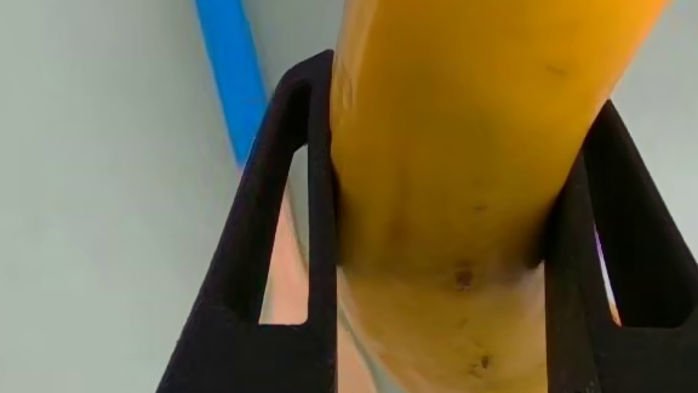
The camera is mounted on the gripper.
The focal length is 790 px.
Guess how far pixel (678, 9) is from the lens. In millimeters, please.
about 243 mm
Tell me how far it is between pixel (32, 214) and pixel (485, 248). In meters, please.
about 0.215 m
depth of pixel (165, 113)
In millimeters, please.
about 264 mm
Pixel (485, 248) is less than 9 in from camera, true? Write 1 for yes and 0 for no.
1
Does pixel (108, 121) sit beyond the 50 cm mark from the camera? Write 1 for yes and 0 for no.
0
